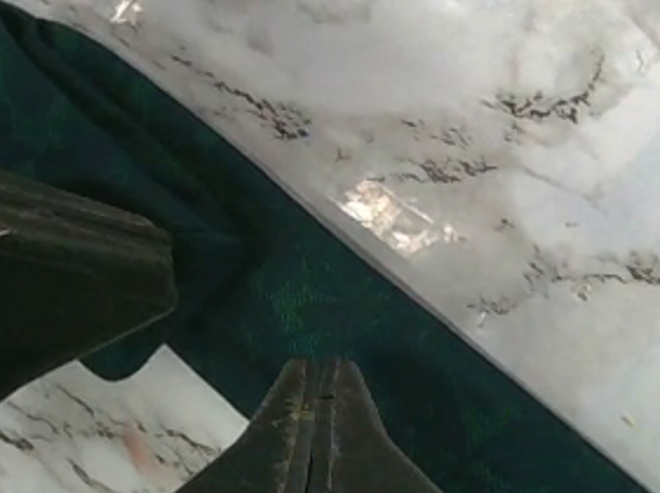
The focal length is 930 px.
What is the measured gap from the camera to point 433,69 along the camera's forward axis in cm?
16.6

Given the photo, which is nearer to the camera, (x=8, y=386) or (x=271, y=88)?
(x=8, y=386)

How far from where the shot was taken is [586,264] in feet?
0.539

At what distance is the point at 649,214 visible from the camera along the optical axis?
159 millimetres

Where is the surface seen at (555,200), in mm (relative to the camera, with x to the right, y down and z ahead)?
(40, -8, 164)

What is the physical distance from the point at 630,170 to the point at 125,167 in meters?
0.091

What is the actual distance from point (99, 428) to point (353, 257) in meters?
0.074

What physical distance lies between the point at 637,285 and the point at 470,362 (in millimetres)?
33

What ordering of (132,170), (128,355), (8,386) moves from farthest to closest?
(128,355) > (132,170) > (8,386)

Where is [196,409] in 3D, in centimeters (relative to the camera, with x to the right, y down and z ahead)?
(-2.8, 3.5, 19.7)

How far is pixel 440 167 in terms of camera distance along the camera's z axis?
6.68 inches

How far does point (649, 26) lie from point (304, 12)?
0.202 ft

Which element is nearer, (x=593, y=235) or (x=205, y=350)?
(x=593, y=235)

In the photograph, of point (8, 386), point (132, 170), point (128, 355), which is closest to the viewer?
point (8, 386)

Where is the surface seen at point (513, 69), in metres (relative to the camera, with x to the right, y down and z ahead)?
(0.032, -0.031, 0.162)

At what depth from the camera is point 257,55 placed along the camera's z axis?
177mm

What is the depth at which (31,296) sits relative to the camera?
0.135 m

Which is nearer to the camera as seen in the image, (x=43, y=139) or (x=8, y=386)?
(x=8, y=386)

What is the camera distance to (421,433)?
0.172 m

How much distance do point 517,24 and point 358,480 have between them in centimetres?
9.6

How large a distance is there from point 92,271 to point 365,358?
0.186 ft

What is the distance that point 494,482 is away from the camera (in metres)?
0.169

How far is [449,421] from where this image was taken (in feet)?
0.558
